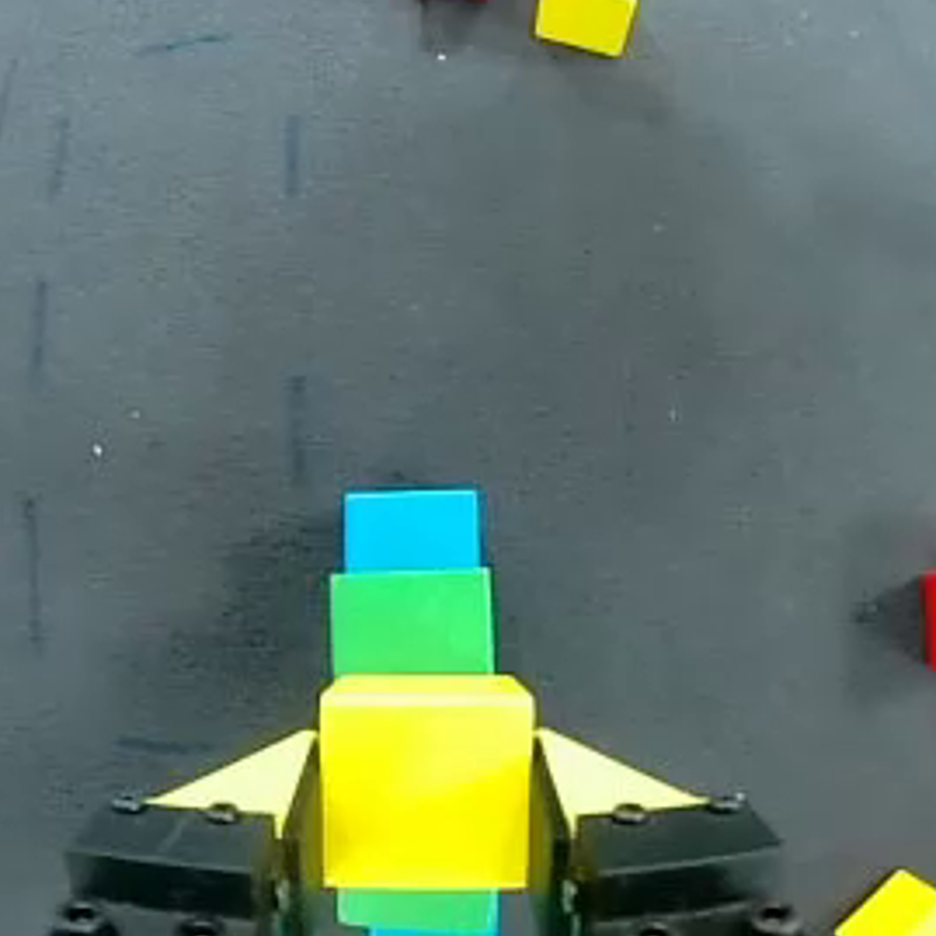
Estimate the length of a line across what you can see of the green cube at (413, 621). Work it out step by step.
Actual size ≈ 3.0 cm
Edges: (331, 624), (491, 620)
Apparent size = sqrt((491 - 331)^2 + (624 - 620)^2) = 160 px
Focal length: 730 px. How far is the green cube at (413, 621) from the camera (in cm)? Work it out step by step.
Depth = focal length * actual size / apparent size = 730 * 3.0 / 160 = 13.7 cm
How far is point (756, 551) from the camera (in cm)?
19.3
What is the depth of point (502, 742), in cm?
10.3
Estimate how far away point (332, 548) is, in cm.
19.5
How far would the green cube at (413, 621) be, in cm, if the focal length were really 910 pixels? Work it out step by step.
Depth = focal length * actual size / apparent size = 910 * 3.0 / 160 = 17.1 cm
